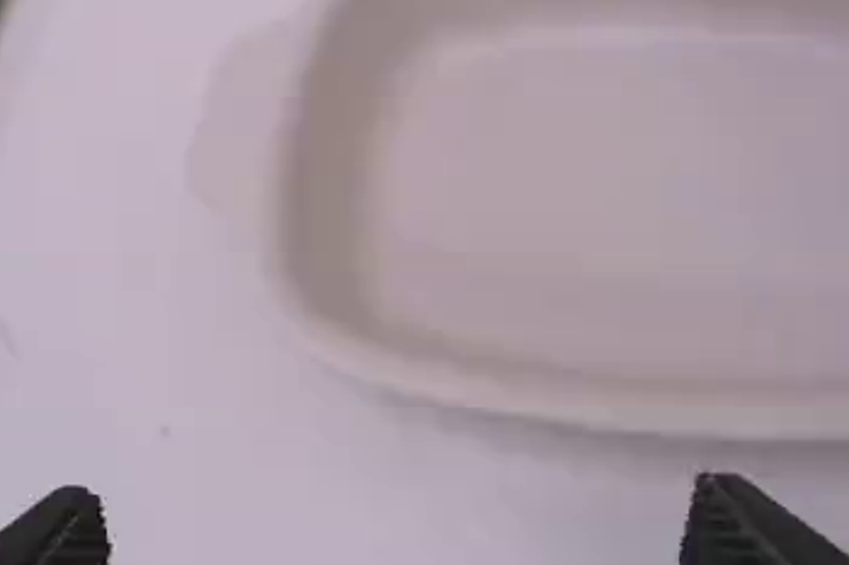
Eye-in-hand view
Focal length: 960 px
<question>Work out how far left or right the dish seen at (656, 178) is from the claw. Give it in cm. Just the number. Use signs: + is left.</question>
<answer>-7.4</answer>
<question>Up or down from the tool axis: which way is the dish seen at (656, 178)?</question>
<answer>down</answer>
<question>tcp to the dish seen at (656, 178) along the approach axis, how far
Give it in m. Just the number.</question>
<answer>0.177</answer>
